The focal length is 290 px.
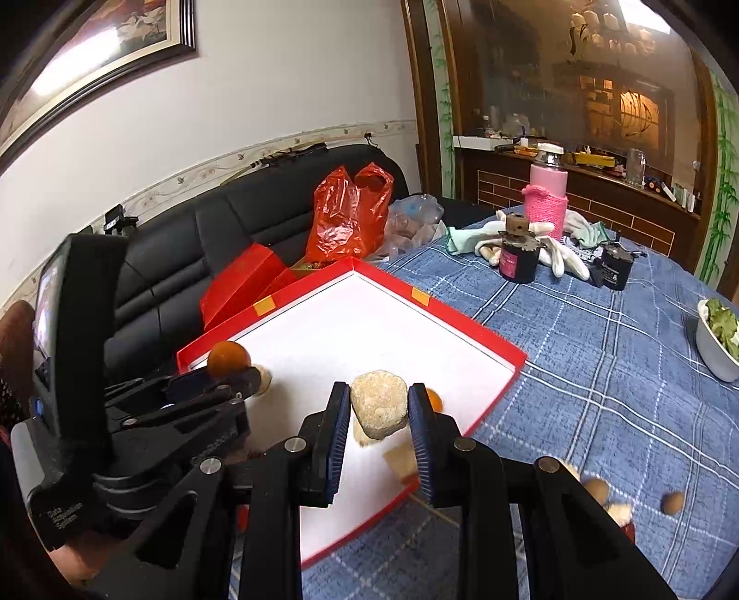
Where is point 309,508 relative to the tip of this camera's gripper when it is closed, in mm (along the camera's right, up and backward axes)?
(-50, -101, -38)

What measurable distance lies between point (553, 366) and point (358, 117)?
5.251ft

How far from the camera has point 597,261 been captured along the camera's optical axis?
354 mm

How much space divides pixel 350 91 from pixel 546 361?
161.9 cm

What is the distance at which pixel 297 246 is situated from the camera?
42.66 inches

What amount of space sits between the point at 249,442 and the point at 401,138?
1.82 m

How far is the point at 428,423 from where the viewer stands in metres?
0.09

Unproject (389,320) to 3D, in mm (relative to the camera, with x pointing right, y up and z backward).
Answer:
(13, -2, -318)

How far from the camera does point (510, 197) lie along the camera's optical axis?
1.13 meters

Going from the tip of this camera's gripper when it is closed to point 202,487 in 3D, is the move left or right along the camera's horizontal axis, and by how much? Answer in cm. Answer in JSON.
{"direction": "left", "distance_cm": 4.5}

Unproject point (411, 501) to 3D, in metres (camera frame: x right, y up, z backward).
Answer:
(0.024, -0.130, -0.171)

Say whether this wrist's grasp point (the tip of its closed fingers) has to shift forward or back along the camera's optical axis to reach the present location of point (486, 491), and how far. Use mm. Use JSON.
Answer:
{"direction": "back", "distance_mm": 75}

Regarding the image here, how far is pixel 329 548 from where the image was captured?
0.13 m

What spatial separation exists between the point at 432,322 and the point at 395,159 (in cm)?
158.8

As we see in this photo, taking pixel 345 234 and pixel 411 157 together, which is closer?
pixel 345 234

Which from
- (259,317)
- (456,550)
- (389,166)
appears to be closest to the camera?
(456,550)

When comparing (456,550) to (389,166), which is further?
(389,166)

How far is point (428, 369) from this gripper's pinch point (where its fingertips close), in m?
0.14

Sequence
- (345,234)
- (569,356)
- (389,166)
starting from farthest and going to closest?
(389,166) → (345,234) → (569,356)

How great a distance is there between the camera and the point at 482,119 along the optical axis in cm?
117.9

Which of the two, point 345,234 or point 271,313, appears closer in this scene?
point 271,313

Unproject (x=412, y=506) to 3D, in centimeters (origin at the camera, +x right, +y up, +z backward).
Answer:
(2.4, -13.2, -16.8)

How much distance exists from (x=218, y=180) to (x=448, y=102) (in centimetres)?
124.8

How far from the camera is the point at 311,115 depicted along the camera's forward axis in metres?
1.14

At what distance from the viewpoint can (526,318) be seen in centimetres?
29.8

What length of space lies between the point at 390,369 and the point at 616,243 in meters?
0.41

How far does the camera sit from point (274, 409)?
0.775 feet
